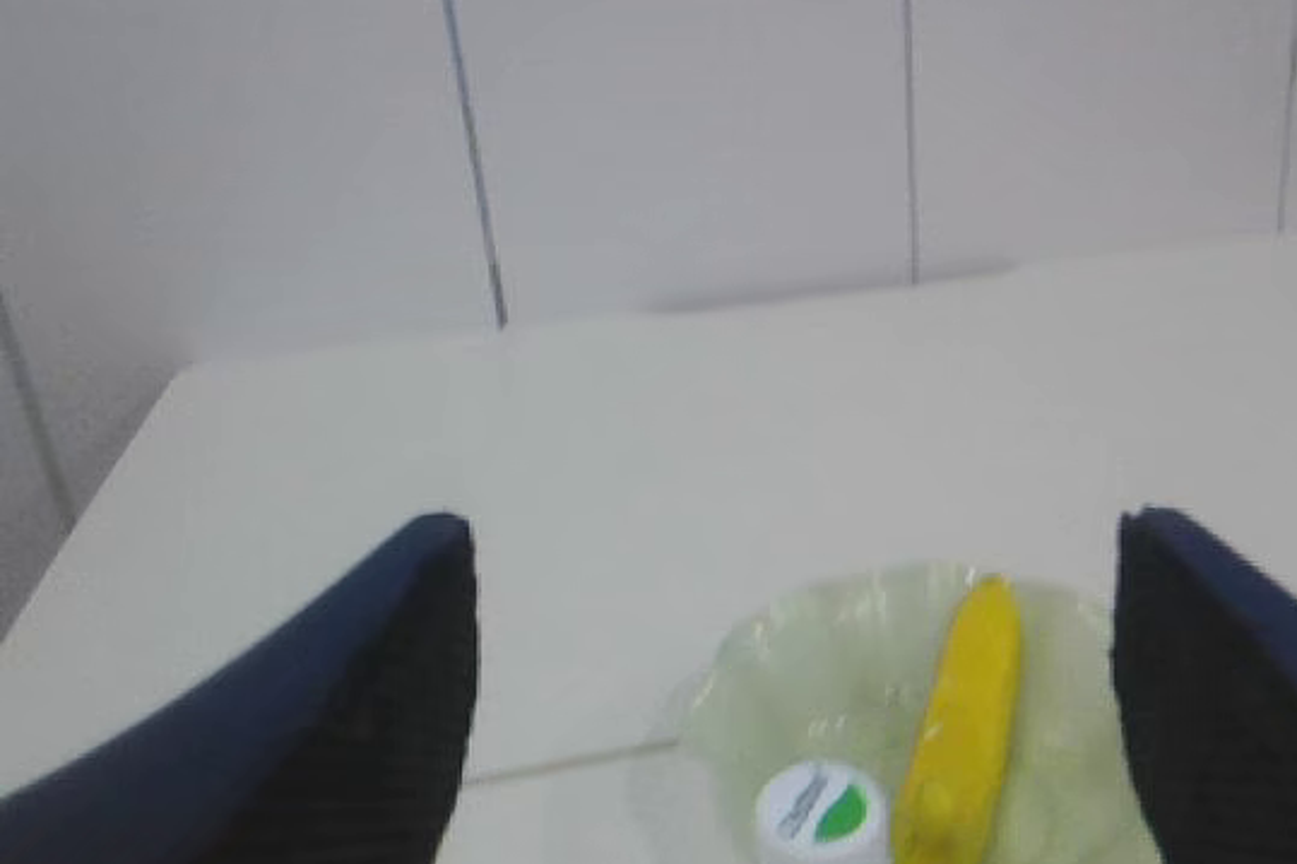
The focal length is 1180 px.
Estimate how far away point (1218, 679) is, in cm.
9.4
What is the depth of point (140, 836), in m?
0.07
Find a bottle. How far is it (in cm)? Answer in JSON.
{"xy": [821, 817], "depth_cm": 28.3}
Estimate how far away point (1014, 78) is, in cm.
109.5
